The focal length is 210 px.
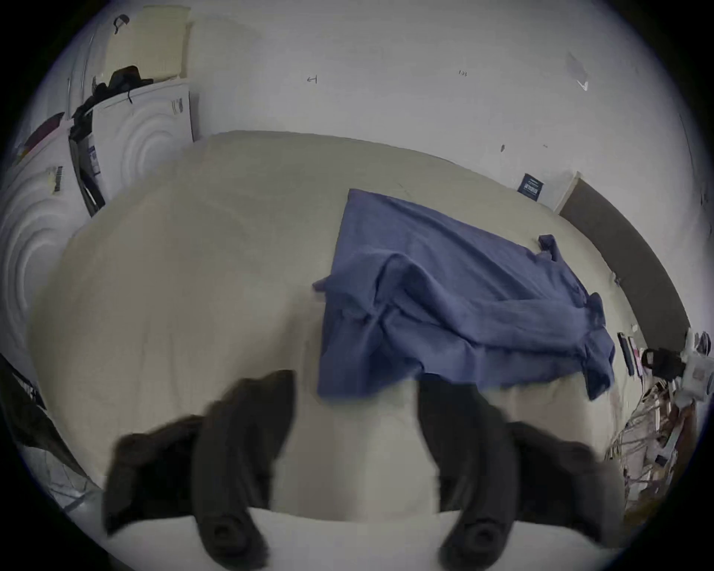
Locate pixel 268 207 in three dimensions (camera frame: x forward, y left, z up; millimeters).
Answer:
(300, 141, 125)

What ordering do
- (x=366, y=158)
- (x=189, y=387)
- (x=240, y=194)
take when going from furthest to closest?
(x=366, y=158), (x=240, y=194), (x=189, y=387)

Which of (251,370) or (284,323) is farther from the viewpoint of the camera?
(284,323)

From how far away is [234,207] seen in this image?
28.9cm

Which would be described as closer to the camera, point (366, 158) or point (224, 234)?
point (224, 234)

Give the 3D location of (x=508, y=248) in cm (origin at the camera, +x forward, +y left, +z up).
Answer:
(34.9, -30.1, 7.6)

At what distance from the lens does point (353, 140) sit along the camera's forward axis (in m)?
0.77

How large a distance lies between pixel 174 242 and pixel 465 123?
1173 mm

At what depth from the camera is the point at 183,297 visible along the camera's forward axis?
0.18m

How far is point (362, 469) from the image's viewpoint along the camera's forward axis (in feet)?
0.39

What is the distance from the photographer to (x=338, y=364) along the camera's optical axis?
157 mm

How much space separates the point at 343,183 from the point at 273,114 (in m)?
0.79

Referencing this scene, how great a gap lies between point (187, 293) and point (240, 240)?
0.10 meters

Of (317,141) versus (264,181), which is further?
(317,141)

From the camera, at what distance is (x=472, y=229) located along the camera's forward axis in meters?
0.35

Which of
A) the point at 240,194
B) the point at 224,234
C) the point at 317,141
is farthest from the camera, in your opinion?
the point at 317,141

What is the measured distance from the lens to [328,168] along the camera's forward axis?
44.9cm

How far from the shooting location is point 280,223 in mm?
278

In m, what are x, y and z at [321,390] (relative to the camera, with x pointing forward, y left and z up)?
(0.155, 0.029, -0.084)

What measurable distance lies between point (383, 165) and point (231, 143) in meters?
0.56

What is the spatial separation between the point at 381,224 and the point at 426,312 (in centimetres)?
16.4

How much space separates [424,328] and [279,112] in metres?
1.11

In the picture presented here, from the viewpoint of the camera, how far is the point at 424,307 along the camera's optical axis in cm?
20.4
